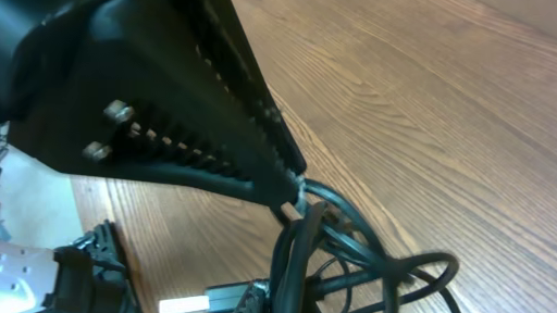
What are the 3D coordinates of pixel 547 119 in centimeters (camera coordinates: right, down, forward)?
(36.9, -5.1, 47.2)

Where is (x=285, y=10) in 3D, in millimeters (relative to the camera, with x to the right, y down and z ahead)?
(16, -316, 774)

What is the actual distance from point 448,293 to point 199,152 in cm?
39.5

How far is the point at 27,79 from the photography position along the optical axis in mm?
68

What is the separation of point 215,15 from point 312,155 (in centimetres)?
46.4

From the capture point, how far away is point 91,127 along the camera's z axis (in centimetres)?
9.5

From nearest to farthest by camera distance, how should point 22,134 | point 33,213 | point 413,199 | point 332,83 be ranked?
point 22,134 → point 413,199 → point 332,83 → point 33,213

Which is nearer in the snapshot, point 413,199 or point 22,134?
point 22,134

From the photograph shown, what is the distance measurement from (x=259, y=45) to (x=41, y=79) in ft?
2.304

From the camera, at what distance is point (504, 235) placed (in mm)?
415

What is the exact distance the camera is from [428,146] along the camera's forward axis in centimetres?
50.6

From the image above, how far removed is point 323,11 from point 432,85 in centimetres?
29.6

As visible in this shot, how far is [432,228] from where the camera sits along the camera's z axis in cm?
44.5

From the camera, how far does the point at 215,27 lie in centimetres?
10.3

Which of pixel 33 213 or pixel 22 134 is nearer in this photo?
pixel 22 134

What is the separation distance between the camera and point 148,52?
0.078 meters

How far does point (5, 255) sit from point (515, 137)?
0.611 m

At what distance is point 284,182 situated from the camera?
11.9 centimetres

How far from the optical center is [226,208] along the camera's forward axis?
0.560m

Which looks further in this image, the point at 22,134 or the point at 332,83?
the point at 332,83

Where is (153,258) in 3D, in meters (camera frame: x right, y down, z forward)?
(-0.196, 0.161, 0.555)

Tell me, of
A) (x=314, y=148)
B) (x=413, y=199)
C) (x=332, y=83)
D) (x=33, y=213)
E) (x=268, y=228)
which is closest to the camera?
(x=413, y=199)
